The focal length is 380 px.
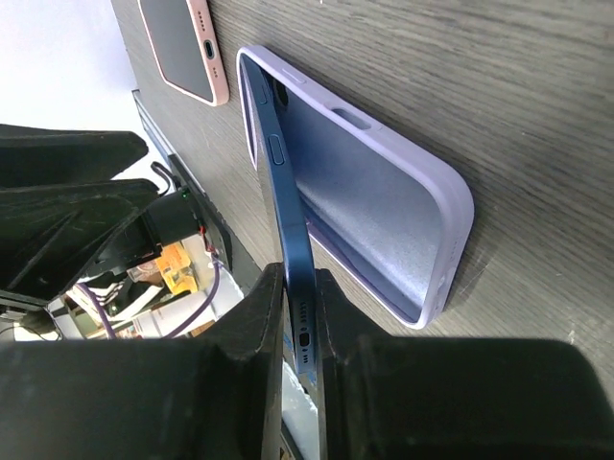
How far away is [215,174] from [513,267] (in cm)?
31.7

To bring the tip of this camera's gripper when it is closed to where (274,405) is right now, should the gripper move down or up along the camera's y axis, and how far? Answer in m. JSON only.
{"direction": "down", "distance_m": 0.020}

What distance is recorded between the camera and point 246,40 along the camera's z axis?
0.203m

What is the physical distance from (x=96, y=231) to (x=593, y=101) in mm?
202

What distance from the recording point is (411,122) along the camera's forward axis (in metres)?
0.123

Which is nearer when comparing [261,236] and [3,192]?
[3,192]

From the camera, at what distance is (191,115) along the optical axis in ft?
1.209

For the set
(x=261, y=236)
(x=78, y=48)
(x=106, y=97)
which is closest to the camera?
(x=261, y=236)

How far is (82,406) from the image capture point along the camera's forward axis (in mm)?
30

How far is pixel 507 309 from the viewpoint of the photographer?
11.8cm

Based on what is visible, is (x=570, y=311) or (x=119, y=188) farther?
(x=119, y=188)

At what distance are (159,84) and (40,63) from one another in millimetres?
277

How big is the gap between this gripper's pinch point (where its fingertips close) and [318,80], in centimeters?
8.3

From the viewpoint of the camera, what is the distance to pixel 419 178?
0.350ft

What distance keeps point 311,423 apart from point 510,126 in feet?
1.430

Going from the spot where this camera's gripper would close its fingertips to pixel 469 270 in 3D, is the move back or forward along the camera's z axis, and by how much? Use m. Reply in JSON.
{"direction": "back", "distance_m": 0.023}

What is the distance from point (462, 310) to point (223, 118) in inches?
8.87

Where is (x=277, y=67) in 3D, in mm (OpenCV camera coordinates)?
(-14, -72, 165)

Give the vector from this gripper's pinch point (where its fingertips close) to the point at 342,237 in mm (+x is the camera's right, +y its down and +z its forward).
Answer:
(20, -14, 41)

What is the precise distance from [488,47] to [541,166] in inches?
1.26

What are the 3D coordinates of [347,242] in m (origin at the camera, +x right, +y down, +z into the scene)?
(0.020, 0.007, 0.189)

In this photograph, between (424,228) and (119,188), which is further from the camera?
(119,188)

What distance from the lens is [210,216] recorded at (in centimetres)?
44.4

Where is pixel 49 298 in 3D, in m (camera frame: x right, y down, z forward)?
(-0.133, 0.035, 0.191)

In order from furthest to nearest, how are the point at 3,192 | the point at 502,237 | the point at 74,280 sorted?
the point at 74,280 → the point at 3,192 → the point at 502,237

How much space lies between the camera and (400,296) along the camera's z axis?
16.4cm

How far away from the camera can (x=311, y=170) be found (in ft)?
0.619
